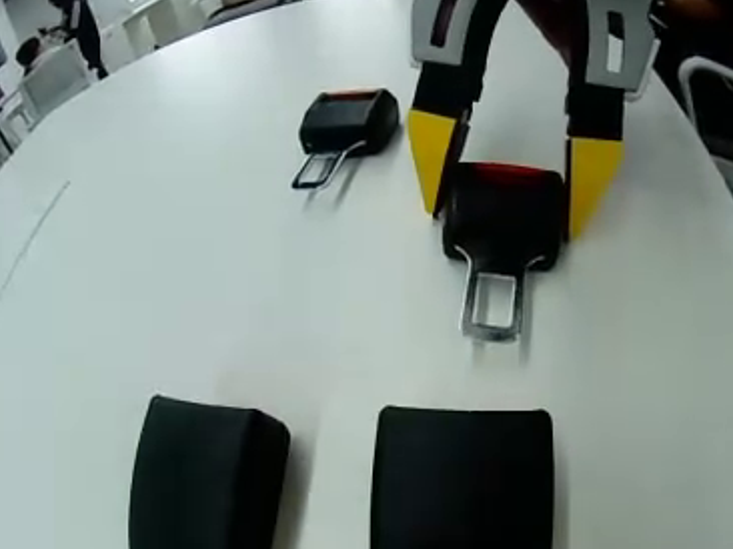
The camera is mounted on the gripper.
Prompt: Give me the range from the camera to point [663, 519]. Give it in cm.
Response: 9.5 centimetres

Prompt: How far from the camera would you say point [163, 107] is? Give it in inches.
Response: 15.7 inches

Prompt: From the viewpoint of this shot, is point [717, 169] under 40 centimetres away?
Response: yes

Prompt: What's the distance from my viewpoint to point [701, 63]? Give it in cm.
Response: 35.0 centimetres

